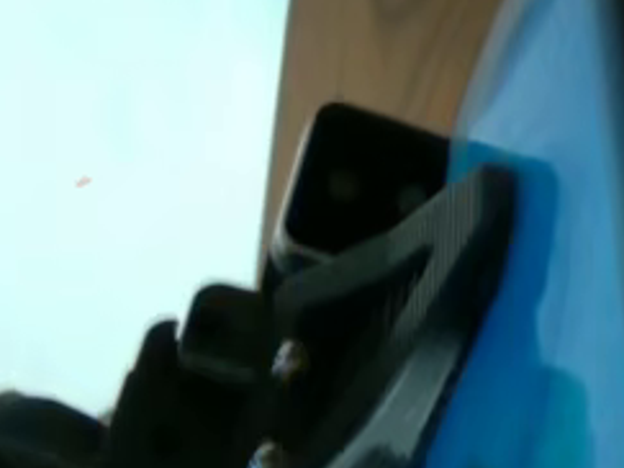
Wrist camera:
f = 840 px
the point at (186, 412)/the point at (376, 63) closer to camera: the point at (186, 412)
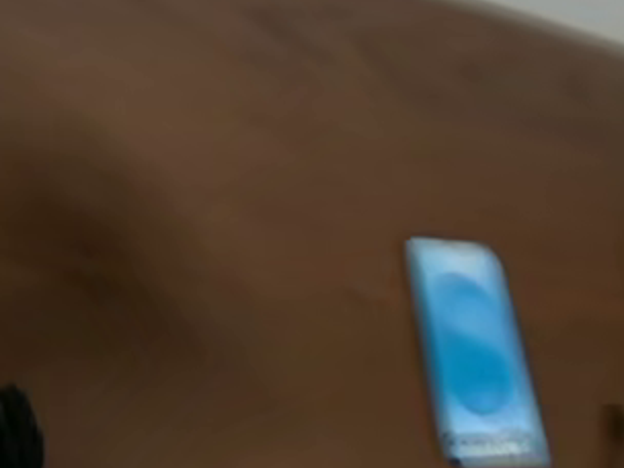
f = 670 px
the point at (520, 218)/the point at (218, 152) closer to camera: the point at (218, 152)
